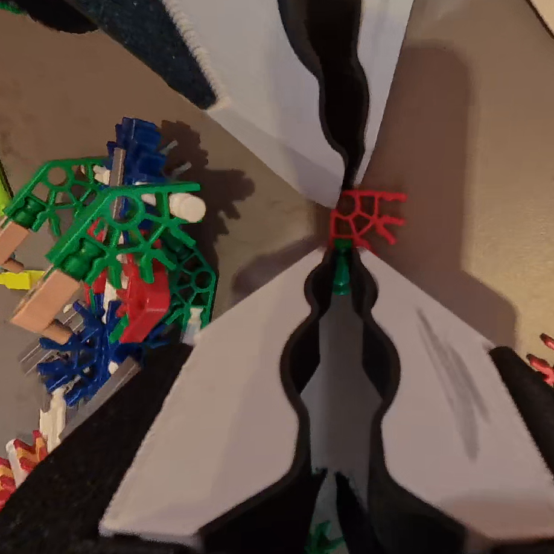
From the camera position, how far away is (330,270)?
13.0cm

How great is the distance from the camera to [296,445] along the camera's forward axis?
0.07 metres

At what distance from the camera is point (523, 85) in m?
0.14

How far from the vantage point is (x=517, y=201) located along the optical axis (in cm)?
13.9

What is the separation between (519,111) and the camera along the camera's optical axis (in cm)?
13.6

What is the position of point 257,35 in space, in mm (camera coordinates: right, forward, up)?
(-2, 94, 44)

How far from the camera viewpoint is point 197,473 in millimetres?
72

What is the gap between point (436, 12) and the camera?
0.468 ft

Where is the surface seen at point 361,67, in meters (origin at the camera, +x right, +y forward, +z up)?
(0.021, 0.114, 0.048)

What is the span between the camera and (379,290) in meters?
0.11

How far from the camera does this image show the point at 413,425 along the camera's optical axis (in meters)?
0.07
